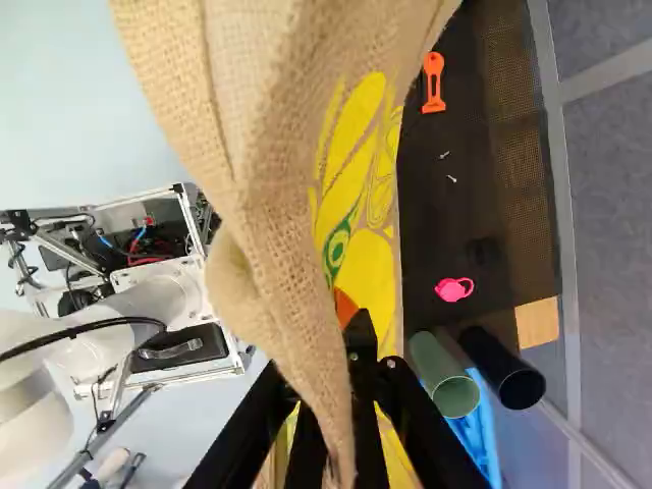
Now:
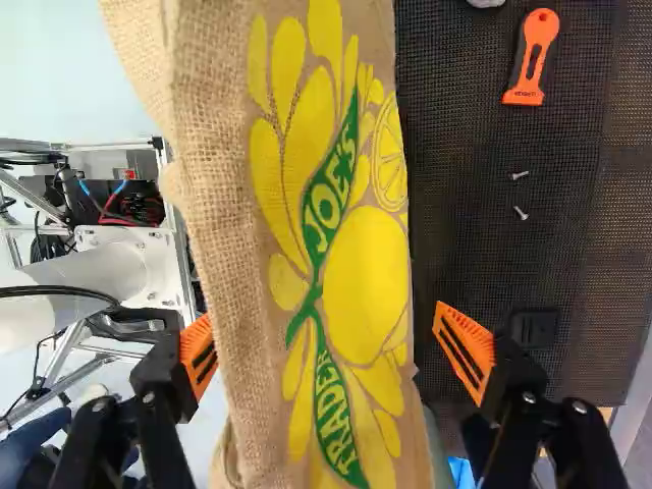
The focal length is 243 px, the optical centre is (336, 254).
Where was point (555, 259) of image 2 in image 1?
[482, 203]
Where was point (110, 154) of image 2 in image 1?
[128, 207]
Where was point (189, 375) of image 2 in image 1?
moved
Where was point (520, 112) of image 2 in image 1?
[434, 116]
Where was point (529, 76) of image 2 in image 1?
[433, 94]
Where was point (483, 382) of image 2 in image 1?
moved
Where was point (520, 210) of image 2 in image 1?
[451, 176]
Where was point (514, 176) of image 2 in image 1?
[441, 156]
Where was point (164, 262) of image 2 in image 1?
[198, 283]
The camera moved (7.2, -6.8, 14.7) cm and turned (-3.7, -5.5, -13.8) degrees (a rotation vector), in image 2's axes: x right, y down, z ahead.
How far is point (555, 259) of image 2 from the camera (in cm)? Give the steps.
Match in image 1: (482, 203)
Lens distortion: small
With the camera's turn undone = (482, 203) rotated by (3.7, 5.5, 13.8) degrees = (528, 225)
Disparity in y = 225 − 259 = -34 px
Pixels from centre = 225 − 254 = -29 px
Depth = (focal length × move down − pixels from centre × move ahead) / disparity = (243 × (-6.8) − (-29) × 14.7) / (-34) = (-1652.4 − (-426.3)) / (-34) = -1226.1 / (-34) = 36.1 cm
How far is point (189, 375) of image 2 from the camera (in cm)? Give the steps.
Match in image 1: it moved, so can't triangulate
Estimated depth ≈ 11.7 cm
